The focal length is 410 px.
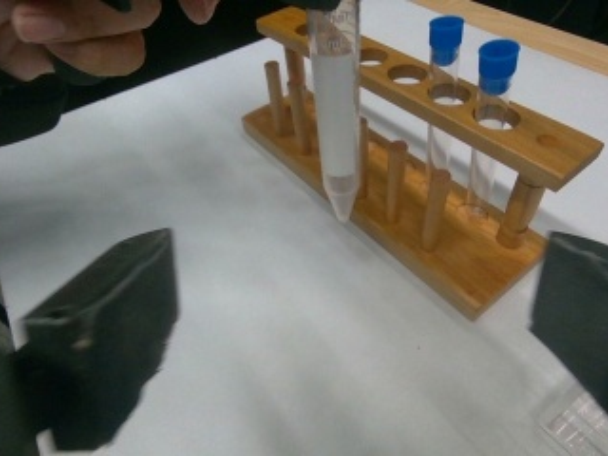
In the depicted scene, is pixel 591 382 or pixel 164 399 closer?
pixel 591 382

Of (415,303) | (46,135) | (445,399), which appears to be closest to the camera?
(445,399)

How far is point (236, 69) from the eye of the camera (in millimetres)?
436

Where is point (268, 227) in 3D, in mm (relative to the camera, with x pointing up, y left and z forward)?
(1, 24, 284)

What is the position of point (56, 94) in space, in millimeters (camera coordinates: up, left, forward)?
(83, 153, 257)

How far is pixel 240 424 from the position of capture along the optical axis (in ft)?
0.656

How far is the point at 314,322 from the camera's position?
0.763 ft

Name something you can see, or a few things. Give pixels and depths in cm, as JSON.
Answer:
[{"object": "held tube", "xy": [335, 113], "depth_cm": 14.5}, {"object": "wooden rack", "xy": [443, 242], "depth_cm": 24.2}]

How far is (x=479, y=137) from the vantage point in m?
0.196

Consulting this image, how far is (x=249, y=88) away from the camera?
0.409 metres

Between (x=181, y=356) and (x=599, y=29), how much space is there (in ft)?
5.469

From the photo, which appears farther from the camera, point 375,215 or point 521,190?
point 375,215

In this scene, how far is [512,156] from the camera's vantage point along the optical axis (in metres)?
0.186

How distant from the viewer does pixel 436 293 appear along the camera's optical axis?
237 mm

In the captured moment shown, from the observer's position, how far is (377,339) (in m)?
0.222

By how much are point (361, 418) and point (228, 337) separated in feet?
0.274

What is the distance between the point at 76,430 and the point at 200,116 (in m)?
0.352

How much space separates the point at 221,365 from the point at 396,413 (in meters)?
0.093
